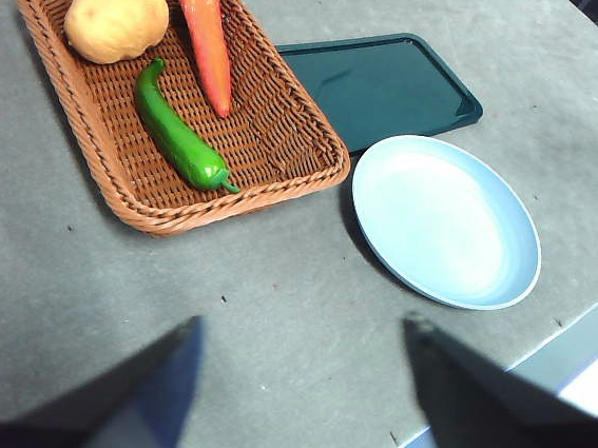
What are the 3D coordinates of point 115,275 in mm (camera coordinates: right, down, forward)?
(-131, 37, 343)

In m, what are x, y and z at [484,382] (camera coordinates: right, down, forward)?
(0.035, 0.030, 0.090)

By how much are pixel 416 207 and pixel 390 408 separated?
206 millimetres

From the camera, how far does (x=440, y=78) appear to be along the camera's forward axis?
2.048 feet

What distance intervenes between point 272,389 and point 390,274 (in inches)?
5.98

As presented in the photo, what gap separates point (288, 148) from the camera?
1.404ft

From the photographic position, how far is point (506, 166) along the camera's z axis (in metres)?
0.57

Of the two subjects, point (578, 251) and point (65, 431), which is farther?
point (578, 251)

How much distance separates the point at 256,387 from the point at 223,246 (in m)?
0.12

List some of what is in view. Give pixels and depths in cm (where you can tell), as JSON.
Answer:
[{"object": "tray", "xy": [377, 84], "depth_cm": 57.2}, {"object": "glossy green pepper", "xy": [176, 135], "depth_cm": 38.0}, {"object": "plate", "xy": [445, 218], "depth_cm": 48.5}, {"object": "tan potato", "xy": [116, 20], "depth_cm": 40.2}, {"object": "orange carrot", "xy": [208, 41], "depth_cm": 44.4}, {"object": "brown wicker basket", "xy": [299, 174]}]

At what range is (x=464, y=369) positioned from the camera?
9.5cm

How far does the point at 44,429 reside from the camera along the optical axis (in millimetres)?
67

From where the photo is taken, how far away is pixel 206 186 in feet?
1.24

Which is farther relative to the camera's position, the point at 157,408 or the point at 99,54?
the point at 99,54

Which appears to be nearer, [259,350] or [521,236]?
[259,350]

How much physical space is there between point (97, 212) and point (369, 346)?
234mm

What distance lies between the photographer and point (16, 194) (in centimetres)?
35.4

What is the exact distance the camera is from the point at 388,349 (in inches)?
14.97
